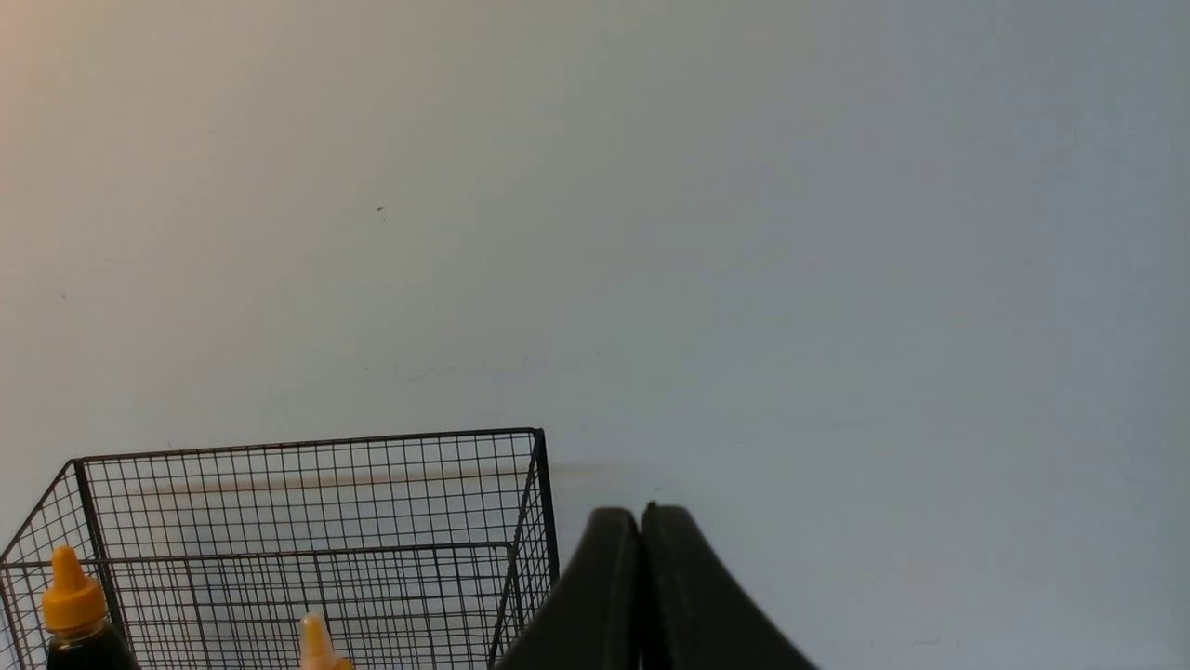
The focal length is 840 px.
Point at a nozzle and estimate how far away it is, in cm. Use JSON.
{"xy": [72, 603], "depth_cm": 50.5}
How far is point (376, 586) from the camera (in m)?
0.68
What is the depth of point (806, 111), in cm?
56.9
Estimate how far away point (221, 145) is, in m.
0.61
